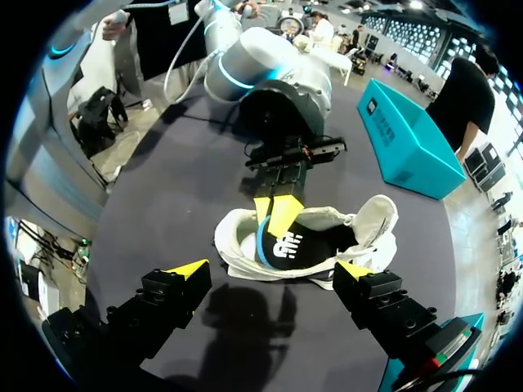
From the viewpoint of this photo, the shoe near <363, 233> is 17.0 cm away.
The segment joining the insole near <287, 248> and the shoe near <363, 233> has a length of 8.8 cm.
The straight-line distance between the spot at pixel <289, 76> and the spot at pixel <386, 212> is 23.9 cm.
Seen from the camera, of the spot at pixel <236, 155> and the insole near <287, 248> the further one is the spot at pixel <236, 155>.
